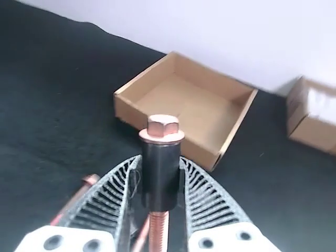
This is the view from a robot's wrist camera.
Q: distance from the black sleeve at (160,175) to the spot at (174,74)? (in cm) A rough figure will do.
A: 33 cm or so.
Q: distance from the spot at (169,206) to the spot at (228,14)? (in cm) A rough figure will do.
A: 36 cm or so.
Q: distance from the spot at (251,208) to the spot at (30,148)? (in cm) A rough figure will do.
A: 27 cm or so.
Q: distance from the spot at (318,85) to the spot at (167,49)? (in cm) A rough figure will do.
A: 27 cm or so.
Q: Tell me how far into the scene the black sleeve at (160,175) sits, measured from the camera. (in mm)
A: 117 mm.
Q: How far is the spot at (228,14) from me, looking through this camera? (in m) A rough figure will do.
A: The depth is 0.39 m.
